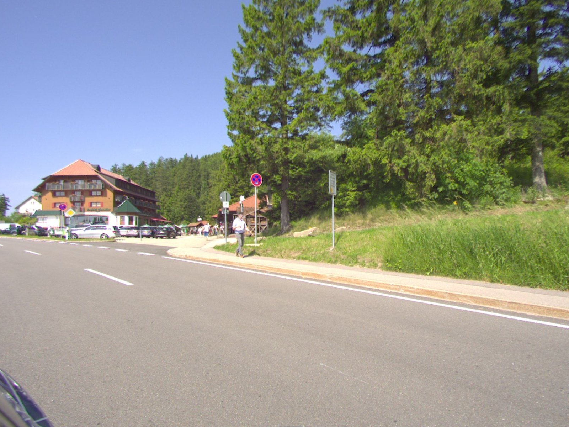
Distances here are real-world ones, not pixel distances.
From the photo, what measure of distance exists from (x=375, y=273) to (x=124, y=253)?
13.6 metres

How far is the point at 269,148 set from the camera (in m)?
19.2

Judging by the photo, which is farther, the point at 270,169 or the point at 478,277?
the point at 270,169

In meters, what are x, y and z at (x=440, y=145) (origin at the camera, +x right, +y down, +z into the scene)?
(7.42, -3.12, 16.61)

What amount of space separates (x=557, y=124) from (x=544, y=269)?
38.3 ft

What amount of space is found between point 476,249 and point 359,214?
422 inches

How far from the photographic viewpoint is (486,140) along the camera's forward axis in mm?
15962

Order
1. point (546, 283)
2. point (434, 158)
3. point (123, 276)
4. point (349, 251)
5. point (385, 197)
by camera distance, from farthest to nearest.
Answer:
point (385, 197) > point (434, 158) > point (349, 251) > point (123, 276) > point (546, 283)

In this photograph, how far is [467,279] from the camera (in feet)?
27.9

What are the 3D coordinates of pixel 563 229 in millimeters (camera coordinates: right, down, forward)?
(6411, 358, 7987)

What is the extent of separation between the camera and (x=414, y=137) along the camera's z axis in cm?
1820

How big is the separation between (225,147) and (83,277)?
40.2 feet

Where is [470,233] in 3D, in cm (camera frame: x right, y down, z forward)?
(490, 52, 921)

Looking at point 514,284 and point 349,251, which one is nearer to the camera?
point 514,284

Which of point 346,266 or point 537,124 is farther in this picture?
point 537,124

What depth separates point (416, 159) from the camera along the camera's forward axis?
15.9 meters

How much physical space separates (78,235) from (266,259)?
27343mm

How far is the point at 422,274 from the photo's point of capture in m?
9.39

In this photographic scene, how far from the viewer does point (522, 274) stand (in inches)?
310

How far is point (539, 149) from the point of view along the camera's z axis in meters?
17.7

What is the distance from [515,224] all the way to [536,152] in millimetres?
11787

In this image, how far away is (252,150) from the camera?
19262 millimetres

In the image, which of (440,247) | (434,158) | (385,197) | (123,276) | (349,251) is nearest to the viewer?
(440,247)
